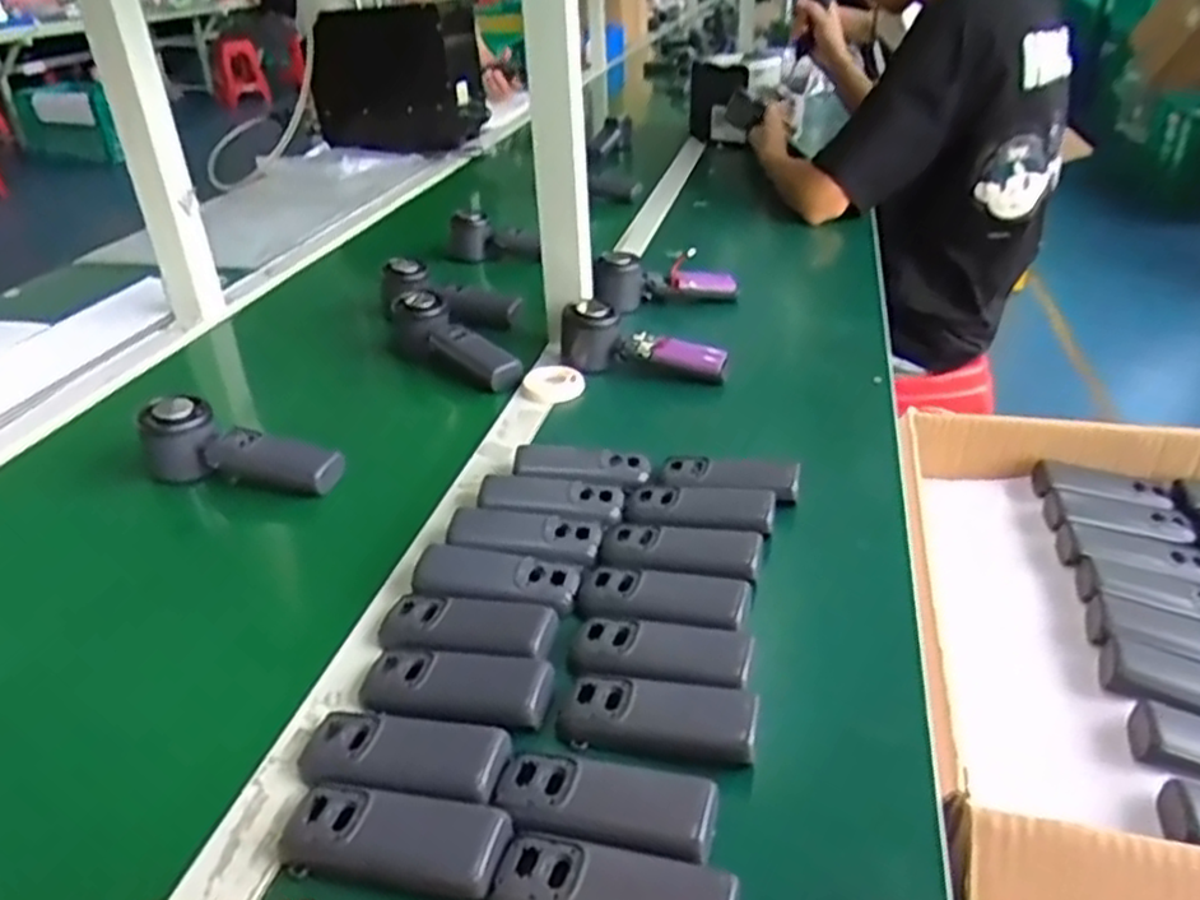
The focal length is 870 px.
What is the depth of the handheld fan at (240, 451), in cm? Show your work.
Edge pixels: (140, 439), (344, 457)
Real size ~ 16.3 cm
Apparent size = sqrt((344 - 140)**2 + (457 - 439)**2) = 205 px
Depth = focal length * real size / apparent size = 870 * 16.3 / 205 = 69.2 cm
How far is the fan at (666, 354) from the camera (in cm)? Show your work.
Edge pixels: (560, 338), (726, 351)
Real size ~ 15.9 cm
Apparent size = sqrt((726 - 560)**2 + (351 - 338)**2) = 167 px
Depth = focal length * real size / apparent size = 870 * 15.9 / 167 = 82.8 cm
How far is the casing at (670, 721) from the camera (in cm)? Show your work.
Edge pixels: (559, 710), (756, 731)
Real size ~ 10.5 cm
Apparent size = sqrt((756 - 559)**2 + (731 - 710)**2) = 198 px
Depth = focal length * real size / apparent size = 870 * 10.5 / 198 = 46.1 cm
